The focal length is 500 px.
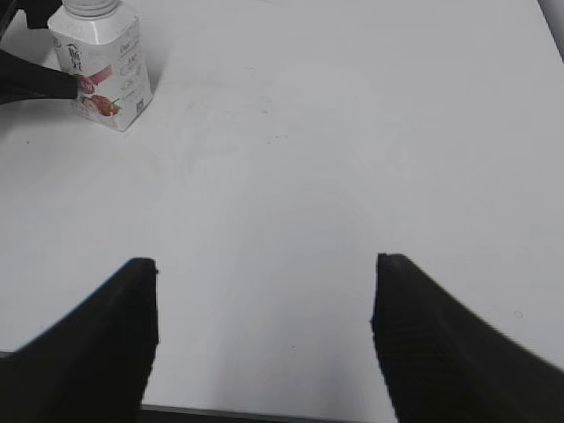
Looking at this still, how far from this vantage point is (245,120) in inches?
18.53

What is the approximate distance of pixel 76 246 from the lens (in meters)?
0.384

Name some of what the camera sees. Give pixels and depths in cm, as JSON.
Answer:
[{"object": "bottle", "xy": [107, 62], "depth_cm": 38.6}]

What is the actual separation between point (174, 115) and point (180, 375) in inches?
9.47

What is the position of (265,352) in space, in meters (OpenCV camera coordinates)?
(-0.011, 0.098, 0.352)

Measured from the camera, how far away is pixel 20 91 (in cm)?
38.2

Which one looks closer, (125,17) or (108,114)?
(125,17)

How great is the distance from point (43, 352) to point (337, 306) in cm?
31.1

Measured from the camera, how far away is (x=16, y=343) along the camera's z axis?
0.341 meters

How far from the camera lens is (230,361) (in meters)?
0.347

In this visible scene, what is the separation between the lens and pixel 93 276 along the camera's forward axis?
0.372 m

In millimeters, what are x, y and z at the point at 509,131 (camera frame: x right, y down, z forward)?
(223, -79, 491)

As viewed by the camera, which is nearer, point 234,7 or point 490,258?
point 490,258

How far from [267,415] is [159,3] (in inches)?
17.82

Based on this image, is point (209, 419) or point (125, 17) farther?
point (125, 17)

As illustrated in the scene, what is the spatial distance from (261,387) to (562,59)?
20.09 inches

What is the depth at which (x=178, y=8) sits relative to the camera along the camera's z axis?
556 mm

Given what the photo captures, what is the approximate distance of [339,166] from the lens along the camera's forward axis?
44.9 centimetres
